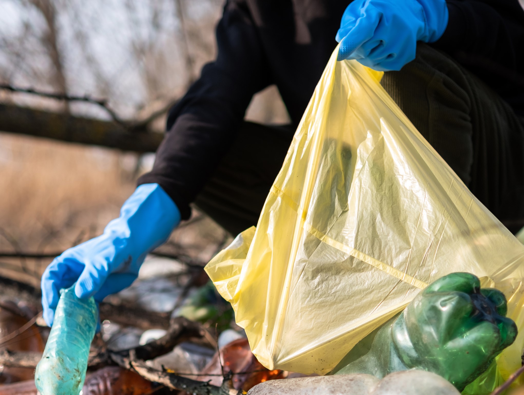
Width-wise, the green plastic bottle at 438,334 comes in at 101 millimetres.
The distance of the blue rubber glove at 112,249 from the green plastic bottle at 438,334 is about 450 millimetres.
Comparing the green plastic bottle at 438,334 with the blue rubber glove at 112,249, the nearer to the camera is the green plastic bottle.
